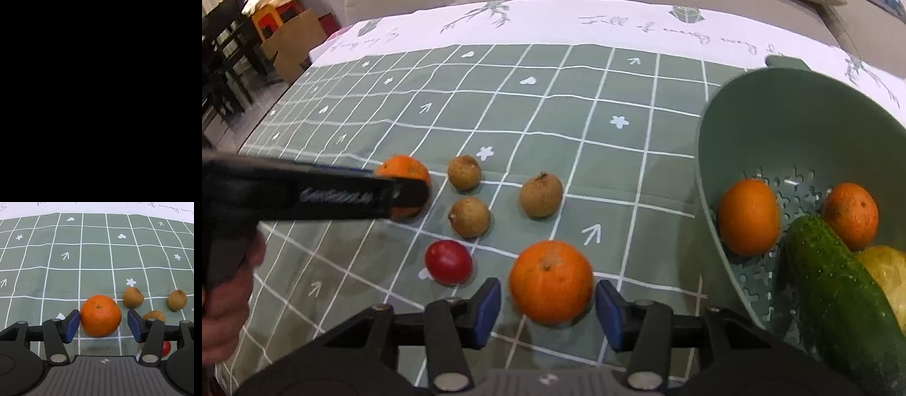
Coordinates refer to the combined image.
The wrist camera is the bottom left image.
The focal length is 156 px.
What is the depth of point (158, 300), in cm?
20.3
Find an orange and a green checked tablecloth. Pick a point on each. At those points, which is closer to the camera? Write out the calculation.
Orange: at (100, 315), depth ≈ 13.8 cm
Green checked tablecloth: at (41, 253), depth ≈ 23.4 cm
Compare the depths: 13.8 < 23.4
Answer: orange
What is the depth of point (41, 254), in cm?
23.4
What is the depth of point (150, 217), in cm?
31.9
